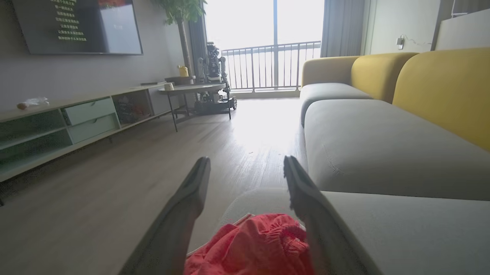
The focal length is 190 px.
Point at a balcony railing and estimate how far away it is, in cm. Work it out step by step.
Position in the image: (264, 67)
Opposite edges: (270, 45), (274, 90)
Apparent size = √((274 - 270)² + (90 - 45)²) = 45 px
True size ≈ 86.7 cm
Distance = focal length × true size / apparent size = 190 × 86.7 / 45 = 366.1 cm
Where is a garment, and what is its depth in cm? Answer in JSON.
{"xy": [259, 246], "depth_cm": 20.2}
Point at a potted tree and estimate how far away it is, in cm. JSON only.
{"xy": [184, 10], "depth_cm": 282.7}
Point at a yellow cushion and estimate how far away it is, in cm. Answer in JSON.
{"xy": [443, 83], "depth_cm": 86.7}
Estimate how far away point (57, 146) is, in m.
1.447
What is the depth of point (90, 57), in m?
1.898
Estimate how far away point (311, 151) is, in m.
0.905
